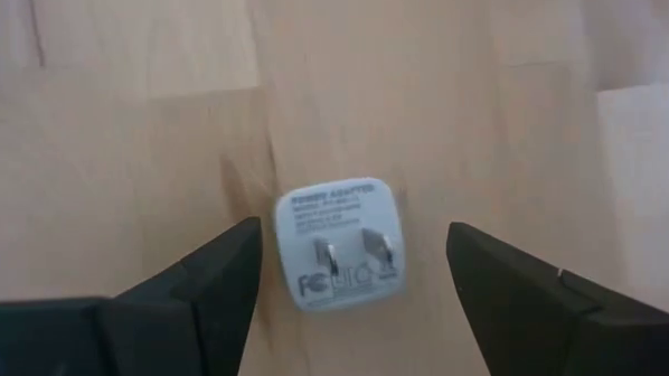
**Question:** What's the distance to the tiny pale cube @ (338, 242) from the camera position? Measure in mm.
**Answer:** 92 millimeters

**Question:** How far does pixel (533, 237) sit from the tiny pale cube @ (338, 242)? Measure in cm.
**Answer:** 9.5 centimeters

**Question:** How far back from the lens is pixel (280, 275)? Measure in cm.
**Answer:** 12.4 centimeters

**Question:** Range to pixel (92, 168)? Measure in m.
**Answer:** 0.112 meters

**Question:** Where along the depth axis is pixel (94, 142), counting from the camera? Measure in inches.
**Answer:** 4.4 inches

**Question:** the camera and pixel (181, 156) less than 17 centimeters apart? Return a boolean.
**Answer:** True

